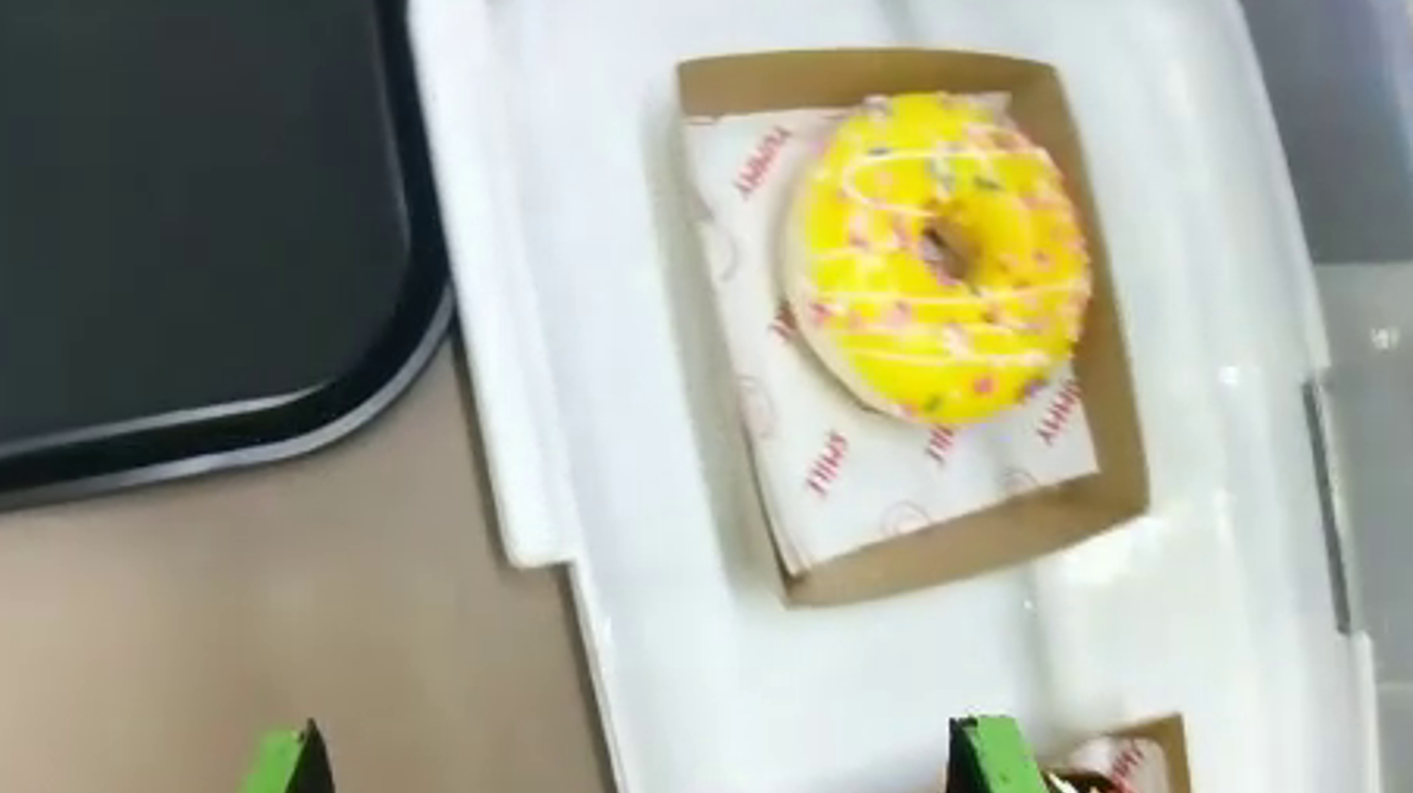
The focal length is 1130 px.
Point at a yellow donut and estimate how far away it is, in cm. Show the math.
Location: (938, 274)
Opposite edges: (826, 147), (1052, 373)
Size in pixels = √((1052 − 826)² + (373 − 147)²) = 320 px
Real size ≈ 8.9 cm
Depth = focal length × real size ÷ size in pixels = 1130 × 8.9 ÷ 320 = 31.4 cm
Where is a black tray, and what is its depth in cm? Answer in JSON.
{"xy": [73, 186], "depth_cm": 25.5}
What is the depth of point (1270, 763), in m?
0.378
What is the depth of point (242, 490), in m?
0.263
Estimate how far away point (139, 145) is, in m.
0.262
